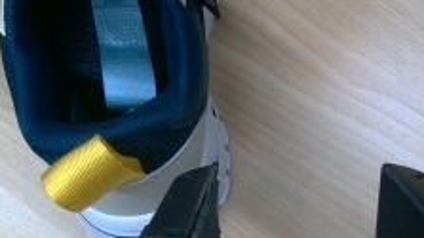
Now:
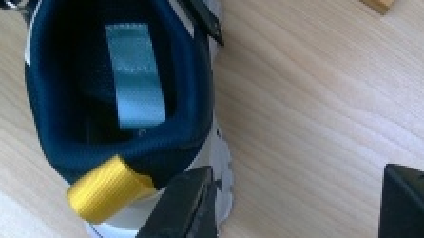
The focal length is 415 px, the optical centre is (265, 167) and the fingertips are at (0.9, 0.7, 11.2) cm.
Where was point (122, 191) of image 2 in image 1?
[105, 174]
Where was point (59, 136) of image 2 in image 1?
[39, 114]
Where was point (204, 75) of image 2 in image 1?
[197, 47]
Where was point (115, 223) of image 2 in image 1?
[101, 209]
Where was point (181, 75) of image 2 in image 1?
[172, 47]
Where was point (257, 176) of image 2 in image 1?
[255, 158]
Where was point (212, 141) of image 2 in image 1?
[207, 122]
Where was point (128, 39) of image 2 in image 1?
[115, 9]
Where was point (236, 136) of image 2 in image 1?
[233, 115]
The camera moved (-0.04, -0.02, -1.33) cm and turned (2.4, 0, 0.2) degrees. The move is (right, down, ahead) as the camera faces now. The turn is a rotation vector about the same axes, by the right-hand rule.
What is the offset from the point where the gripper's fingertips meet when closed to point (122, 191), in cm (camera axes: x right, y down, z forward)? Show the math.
Same point in image 1: (105, 174)
Lens distortion: small
Corrected for the turn = (105, 174) rotated by (-2.4, 0, -0.2) degrees = (105, 192)
Shift in x = 105 − 122 = -17 px
Pixels from centre = 105 − 265 = -160 px
Depth = (focal length × move right − pixels from centre × move ahead) / shift = (415 × (-0.04) − (-160) × (-1.33)) / (-17) = (-16.6 − 212.8) / (-17) = -229.4 / (-17) = 13.5 cm
Right of the camera = (x − centre x) × depth / focal length = (122 − 265) × 13.5 / 415 = -4.7 cm
Down from the camera = (y − centre y) × depth / focal length = (191 − 167) × 13.5 / 415 = 0.8 cm
Offset = (right, down, depth) − fingertips = (-4.7, 0.8, 13.5) − (0.9, 0.7, 11.2) = (-5.6, 0.1, 2.3) cm
Is that point where the fingertips would close? no
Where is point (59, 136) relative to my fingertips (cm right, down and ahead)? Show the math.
Same point in image 1: (39, 114)
Lens distortion: small
Corrected for the turn = (39, 114) rotated by (-2.4, 0, -0.2) degrees = (40, 132)
Shift in x = 40 − 59 = -19 px
Pixels from centre = 40 − 265 = -225 px
Depth = (focal length × move right − pixels from centre × move ahead) / shift = (415 × (-0.04) − (-225) × (-1.33)) / (-19) = (-16.6 − 299.25) / (-19) = -315.85 / (-19) = 16.6 cm
Right of the camera = (x − centre x) × depth / focal length = (59 − 265) × 16.6 / 415 = -8.2 cm
Down from the camera = (y − centre y) × depth / focal length = (136 − 167) × 16.6 / 415 = -1.2 cm
Offset = (right, down, depth) − fingertips = (-8.2, -1.2, 16.6) − (0.9, 0.7, 11.2) = (-9.1, -1.9, 5.4) cm
Is that point where the fingertips would close? no
